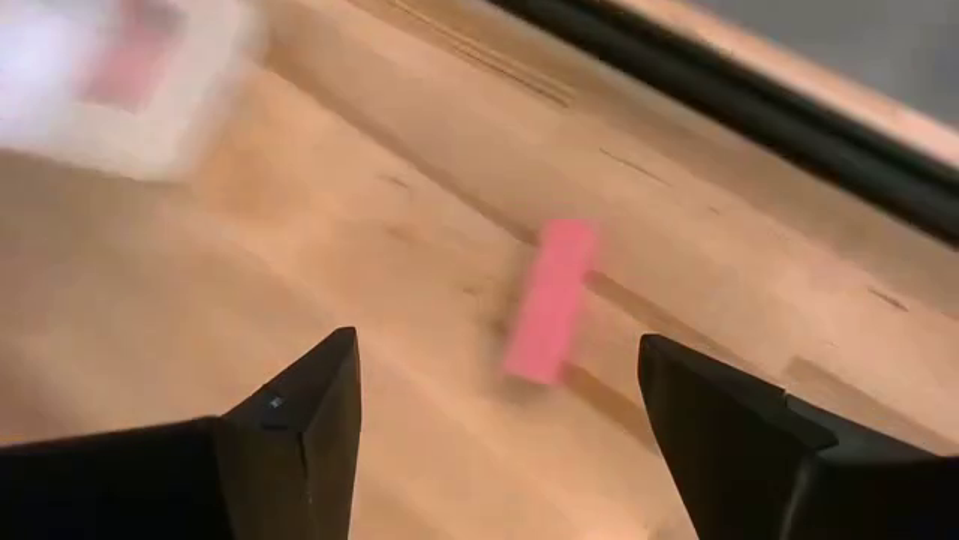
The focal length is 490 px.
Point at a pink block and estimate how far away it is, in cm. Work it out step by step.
Position in the image: (537, 351)
Edges: (529, 380), (575, 220)
Apparent size = √((575 − 529)² + (380 − 220)²) = 166 px
Physical size ≈ 7.6 cm
Depth = focal length × physical size / apparent size = 490 × 7.6 / 166 = 22.4 cm
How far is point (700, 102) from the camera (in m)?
0.23
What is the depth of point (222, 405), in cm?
26.8
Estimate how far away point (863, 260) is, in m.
0.21
